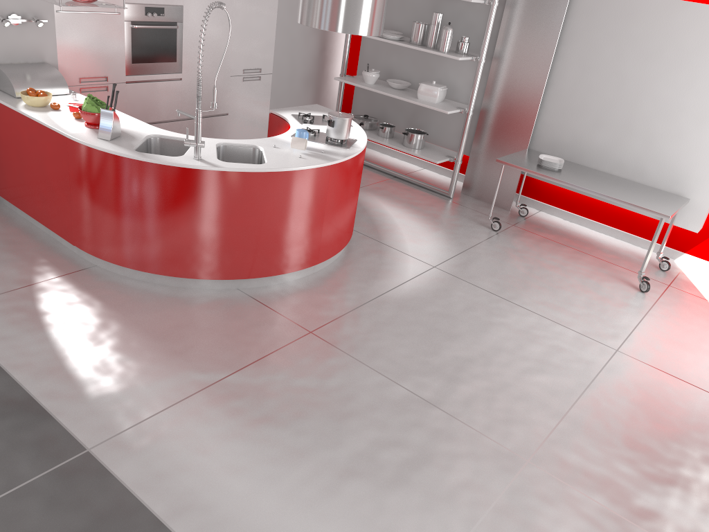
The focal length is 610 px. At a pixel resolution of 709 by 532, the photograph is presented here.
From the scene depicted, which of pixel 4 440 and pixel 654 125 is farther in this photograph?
pixel 654 125

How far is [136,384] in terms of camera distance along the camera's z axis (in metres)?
3.22

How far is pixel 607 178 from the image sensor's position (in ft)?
18.3

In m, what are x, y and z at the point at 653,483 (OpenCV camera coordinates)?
(1.52, 1.10, 3.11)

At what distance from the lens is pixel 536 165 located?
5625 millimetres

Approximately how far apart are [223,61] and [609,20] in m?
3.63

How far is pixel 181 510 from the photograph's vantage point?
2.56 metres

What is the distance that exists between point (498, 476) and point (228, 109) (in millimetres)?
4796

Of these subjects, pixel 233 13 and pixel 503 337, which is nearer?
pixel 503 337

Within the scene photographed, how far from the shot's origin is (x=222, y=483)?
2.71 m

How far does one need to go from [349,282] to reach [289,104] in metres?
3.35

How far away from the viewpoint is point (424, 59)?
665 cm

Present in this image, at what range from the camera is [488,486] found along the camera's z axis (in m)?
2.93

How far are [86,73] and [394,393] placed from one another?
3743mm

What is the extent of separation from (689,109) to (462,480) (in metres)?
4.03

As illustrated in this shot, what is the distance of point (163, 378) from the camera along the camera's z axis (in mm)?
3287

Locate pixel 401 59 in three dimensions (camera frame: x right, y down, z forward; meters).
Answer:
(0.53, -2.30, 6.82)

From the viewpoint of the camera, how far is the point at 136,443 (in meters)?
2.85

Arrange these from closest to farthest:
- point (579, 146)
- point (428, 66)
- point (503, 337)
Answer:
point (503, 337) → point (579, 146) → point (428, 66)

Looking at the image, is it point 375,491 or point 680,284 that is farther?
point 680,284

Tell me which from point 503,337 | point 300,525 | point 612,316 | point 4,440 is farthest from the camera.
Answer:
point 612,316

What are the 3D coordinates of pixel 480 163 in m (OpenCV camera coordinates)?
(1.33, -1.09, 6.50)

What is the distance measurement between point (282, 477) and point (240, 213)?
69.8 inches
